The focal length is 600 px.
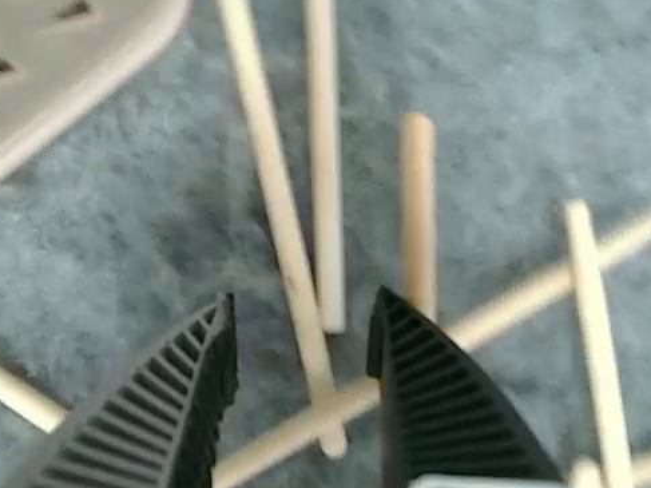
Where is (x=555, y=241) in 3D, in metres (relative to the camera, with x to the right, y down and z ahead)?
(0.056, -0.001, 0.150)

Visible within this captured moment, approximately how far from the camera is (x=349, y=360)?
0.455 feet

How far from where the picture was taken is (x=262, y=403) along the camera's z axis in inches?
5.28

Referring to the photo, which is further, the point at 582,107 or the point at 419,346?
the point at 582,107

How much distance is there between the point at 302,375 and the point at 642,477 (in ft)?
0.286

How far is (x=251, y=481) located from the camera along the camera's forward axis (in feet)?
0.437

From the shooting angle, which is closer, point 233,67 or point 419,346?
point 419,346

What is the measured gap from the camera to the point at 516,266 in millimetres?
147

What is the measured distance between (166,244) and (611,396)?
11.1 centimetres

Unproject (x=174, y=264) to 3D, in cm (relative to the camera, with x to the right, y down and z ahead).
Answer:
(-3.3, 0.4, 13.1)

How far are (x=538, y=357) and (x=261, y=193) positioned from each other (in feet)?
0.252

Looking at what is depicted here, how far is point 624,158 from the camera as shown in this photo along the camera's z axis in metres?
0.154

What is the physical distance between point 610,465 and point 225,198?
0.112 meters

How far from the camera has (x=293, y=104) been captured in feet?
0.455

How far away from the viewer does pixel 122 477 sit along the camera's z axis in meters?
0.082

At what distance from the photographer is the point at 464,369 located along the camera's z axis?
4.14 inches

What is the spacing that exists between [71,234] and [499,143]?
3.98 inches

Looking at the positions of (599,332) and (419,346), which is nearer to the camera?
(419,346)

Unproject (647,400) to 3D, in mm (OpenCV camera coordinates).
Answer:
(79, 38, 152)

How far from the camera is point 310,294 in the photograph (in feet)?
0.444

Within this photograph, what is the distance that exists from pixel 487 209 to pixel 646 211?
0.138 ft
